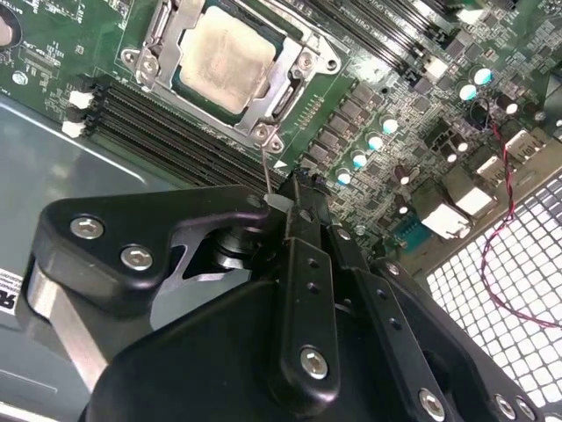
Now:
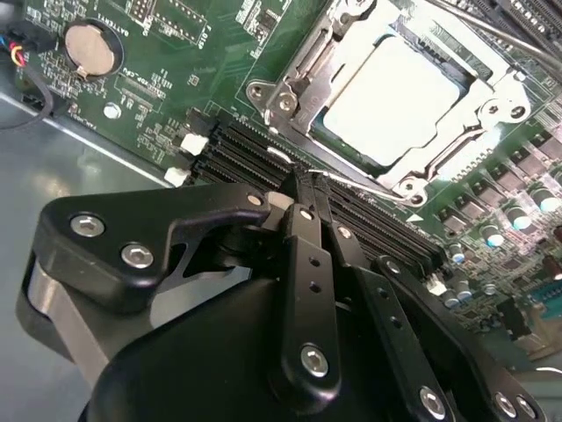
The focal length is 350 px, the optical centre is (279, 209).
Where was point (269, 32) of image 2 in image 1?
[128, 7]
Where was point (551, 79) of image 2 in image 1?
[349, 37]
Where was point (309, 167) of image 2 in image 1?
[184, 121]
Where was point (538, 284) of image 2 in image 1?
[398, 223]
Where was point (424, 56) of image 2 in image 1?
[243, 21]
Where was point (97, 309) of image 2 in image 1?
on the gripper
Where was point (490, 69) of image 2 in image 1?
[300, 31]
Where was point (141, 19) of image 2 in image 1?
[30, 0]
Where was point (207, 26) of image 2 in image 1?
[82, 5]
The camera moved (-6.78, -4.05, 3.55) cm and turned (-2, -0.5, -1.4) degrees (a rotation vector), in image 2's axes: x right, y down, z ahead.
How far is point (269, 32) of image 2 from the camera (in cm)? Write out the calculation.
In image 1: (128, 7)
Lens distortion: small
Corrected for the turn = (128, 7) rotated by (2, 0.5, 1.4) degrees = (134, -13)
Disparity in x = 134 − 269 = -135 px
Pixels from centre = 134 − 279 = -145 px
Depth = (focal length × move right − pixels from centre × move ahead) ÷ disparity = (350 × (-6.78) − (-145) × 3.55) ÷ (-135) = (-2373 − (-514.75)) ÷ (-135) = -1858.25 ÷ (-135) = 13.8 cm
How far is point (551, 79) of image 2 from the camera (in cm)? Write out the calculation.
In image 1: (349, 37)
Lens distortion: small
Corrected for the turn = (349, 37) rotated by (2, 0.5, 1.4) degrees = (358, 23)
Disparity in x = 358 − 551 = -193 px
Pixels from centre = 358 − 279 = 79 px
Depth = (focal length × move right − pixels from centre × move ahead) ÷ disparity = (350 × (-6.78) − 79 × 3.55) ÷ (-193) = (-2373 − 280.45) ÷ (-193) = -2653.45 ÷ (-193) = 13.7 cm
